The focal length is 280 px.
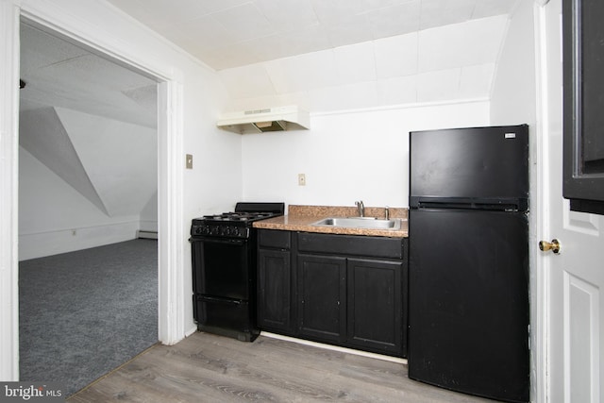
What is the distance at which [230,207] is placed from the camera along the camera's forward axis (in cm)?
281

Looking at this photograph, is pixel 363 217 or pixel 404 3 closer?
pixel 404 3

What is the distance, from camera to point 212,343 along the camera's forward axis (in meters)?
2.13

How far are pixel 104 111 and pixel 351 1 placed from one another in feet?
11.6

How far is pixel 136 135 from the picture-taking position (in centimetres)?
444

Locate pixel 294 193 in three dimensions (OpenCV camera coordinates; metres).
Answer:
(-0.07, -0.08, 2.80)

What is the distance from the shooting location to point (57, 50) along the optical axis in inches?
82.7

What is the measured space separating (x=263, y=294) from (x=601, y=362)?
1809 mm

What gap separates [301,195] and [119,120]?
3180 mm

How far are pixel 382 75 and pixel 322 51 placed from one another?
0.53 meters

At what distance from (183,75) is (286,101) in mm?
939

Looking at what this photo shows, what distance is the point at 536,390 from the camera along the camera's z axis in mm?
1411

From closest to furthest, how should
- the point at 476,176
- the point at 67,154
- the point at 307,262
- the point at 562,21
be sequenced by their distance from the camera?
the point at 562,21 → the point at 476,176 → the point at 307,262 → the point at 67,154

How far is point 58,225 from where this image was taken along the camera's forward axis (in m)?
4.76

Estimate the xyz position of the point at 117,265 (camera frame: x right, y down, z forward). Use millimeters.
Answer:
(-2730, 949, 4094)

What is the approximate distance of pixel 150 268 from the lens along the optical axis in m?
3.99

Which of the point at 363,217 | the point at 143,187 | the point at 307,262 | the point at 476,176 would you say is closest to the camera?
the point at 476,176

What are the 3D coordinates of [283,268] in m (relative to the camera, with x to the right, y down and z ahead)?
(-0.14, 0.51, 2.10)

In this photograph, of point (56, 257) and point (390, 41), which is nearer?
point (390, 41)

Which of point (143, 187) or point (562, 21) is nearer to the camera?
point (562, 21)

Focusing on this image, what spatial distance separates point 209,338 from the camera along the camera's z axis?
220 centimetres

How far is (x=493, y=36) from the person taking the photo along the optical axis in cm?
189

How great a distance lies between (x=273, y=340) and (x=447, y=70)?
8.19ft
